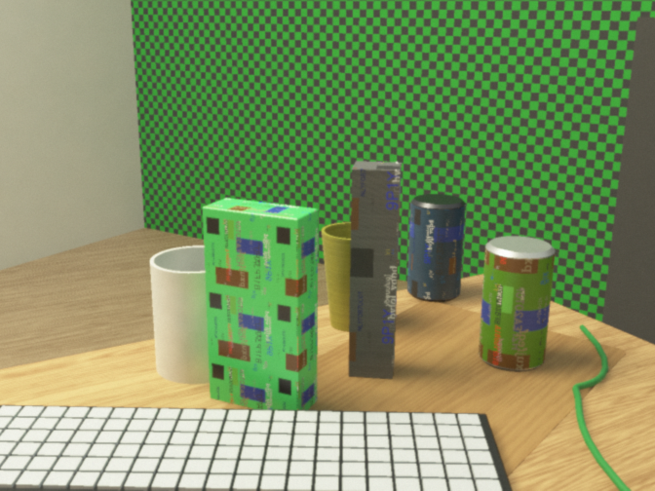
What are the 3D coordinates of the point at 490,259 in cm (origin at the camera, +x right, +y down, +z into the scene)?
(15.7, 1.4, 74.3)

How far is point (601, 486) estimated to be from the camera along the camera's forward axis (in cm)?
57.5

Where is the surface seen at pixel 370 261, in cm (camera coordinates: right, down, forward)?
(4.0, 1.5, 71.0)

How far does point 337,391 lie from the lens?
0.718m

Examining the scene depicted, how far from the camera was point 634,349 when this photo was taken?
81.5 cm

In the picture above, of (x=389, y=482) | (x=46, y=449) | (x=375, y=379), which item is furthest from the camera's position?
(x=375, y=379)

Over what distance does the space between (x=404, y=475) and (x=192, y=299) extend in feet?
0.856

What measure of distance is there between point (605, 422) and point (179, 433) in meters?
0.360

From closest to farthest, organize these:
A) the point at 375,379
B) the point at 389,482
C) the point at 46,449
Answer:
the point at 389,482, the point at 46,449, the point at 375,379

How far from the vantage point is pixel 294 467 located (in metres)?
0.566

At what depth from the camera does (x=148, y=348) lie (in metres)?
0.809

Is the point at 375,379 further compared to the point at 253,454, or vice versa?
the point at 375,379

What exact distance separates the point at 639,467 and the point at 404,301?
15.38 inches

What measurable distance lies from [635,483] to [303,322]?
28.5cm

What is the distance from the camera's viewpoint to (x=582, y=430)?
2.105 feet

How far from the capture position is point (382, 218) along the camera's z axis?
2.287 ft

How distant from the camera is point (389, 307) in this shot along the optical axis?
2.362 feet

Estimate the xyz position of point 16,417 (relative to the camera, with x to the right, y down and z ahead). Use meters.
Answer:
(-0.255, 0.141, 0.639)

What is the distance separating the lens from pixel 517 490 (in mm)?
570

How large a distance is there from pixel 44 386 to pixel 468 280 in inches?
21.56

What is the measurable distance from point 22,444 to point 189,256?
25.1 cm

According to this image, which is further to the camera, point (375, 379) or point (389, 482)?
point (375, 379)
